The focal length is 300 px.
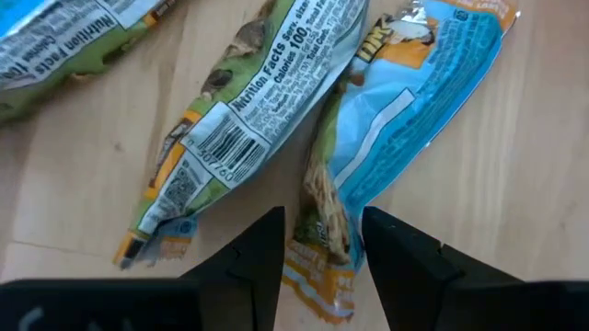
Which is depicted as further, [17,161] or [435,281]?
[17,161]

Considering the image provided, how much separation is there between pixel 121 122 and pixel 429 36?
0.116 metres

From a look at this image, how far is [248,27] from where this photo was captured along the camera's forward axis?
102mm

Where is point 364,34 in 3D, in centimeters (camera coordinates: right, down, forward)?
(2.7, -5.2, 11.5)

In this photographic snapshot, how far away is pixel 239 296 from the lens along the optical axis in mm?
49

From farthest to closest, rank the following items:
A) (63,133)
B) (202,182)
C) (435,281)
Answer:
(63,133)
(202,182)
(435,281)

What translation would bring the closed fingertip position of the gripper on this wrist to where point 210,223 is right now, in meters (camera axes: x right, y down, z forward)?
(-0.043, 0.003, 0.003)

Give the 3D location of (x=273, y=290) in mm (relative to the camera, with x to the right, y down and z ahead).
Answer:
(-6, 33, 81)

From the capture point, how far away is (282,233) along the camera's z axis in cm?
8.9

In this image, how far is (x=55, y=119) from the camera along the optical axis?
0.111m

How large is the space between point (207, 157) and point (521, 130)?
0.122 m

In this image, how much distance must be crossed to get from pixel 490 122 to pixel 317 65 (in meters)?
0.076

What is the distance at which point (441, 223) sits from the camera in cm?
11.6

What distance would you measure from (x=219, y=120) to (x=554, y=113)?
0.132 meters

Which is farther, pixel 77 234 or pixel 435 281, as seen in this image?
pixel 77 234

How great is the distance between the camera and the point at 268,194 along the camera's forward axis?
0.114m

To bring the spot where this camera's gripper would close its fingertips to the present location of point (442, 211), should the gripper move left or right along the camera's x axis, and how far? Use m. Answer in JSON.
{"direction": "right", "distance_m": 0.047}

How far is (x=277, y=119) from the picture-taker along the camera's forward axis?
0.097m

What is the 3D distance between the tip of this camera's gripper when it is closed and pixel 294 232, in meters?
0.013

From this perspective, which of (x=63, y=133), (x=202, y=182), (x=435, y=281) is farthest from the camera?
(x=63, y=133)

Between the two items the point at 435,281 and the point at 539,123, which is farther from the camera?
the point at 539,123

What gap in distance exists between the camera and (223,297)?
0.041m

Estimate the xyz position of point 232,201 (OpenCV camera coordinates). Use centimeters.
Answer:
(-2.4, 1.3, 11.3)

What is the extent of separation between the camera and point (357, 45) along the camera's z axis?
0.105m

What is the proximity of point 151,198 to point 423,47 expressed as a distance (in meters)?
0.098

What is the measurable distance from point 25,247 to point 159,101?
7.3 cm

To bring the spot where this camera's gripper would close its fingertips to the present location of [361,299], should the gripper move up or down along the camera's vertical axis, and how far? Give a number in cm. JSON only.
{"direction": "down", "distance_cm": 3.2}
